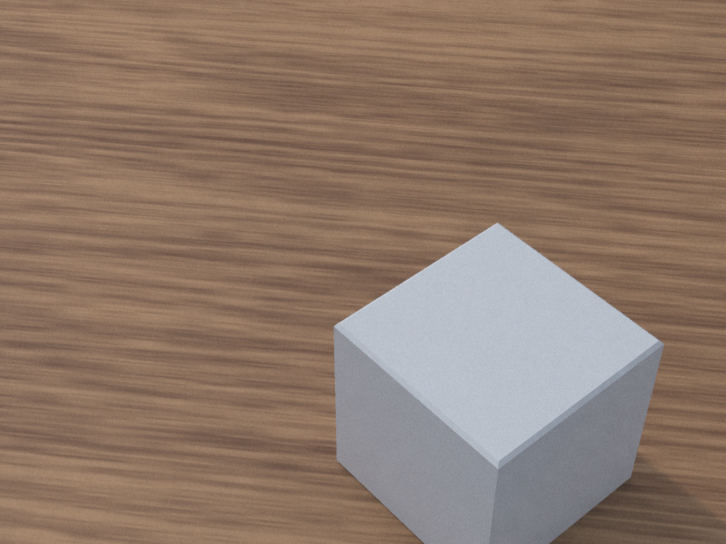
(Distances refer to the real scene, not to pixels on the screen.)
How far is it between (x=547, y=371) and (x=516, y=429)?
0.058 feet

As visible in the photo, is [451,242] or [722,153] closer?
[451,242]

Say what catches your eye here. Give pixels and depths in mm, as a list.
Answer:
- block [491,396]: 275 mm

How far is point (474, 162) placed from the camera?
0.408 m

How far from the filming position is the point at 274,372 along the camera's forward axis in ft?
1.140

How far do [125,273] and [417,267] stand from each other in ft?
0.276

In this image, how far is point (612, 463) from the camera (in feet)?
1.009

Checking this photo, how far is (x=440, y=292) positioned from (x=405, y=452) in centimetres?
3.7

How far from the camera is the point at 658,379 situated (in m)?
0.346

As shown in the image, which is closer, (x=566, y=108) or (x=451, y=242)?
(x=451, y=242)

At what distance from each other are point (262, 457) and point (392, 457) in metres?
0.043

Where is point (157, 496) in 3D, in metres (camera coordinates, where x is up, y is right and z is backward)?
(-0.055, -0.051, -0.319)

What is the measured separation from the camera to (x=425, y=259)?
1.239 ft

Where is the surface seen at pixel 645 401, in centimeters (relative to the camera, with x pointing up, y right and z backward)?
(-3.0, 6.5, -29.9)

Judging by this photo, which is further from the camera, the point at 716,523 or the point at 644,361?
the point at 716,523

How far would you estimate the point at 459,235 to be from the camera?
38.5 centimetres

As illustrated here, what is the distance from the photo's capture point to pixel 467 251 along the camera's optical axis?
30.6cm

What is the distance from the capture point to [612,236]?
38.5 cm
